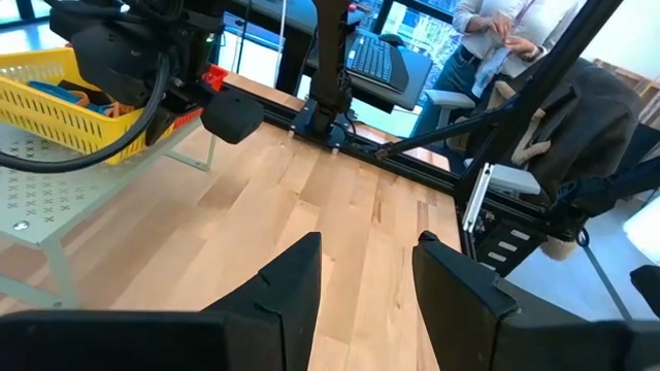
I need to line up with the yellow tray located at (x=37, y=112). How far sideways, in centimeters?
left 27.4cm
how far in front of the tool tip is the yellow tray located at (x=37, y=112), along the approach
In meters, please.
0.202m
